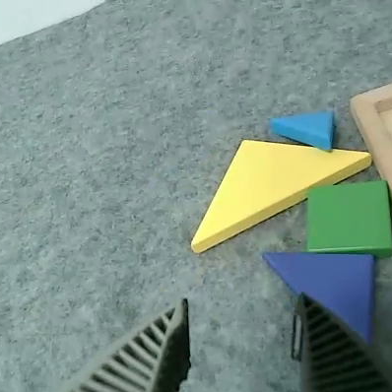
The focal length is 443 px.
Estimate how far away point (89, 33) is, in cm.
32.8
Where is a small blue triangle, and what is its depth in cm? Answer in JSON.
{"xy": [305, 127], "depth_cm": 21.2}
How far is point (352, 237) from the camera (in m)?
0.18
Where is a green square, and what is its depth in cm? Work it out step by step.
Pixel: (350, 216)
Edges: (306, 218), (391, 218)
Apparent span = 391 - 306 = 85 px
Real span ≈ 3.4 cm
Distance = focal length · real span / apparent span = 443 · 3.4 / 85 = 17.7 cm
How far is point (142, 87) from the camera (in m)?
0.28
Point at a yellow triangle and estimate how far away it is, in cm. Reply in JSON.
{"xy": [268, 181], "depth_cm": 20.7}
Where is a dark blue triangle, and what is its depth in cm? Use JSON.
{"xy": [332, 286], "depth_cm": 16.6}
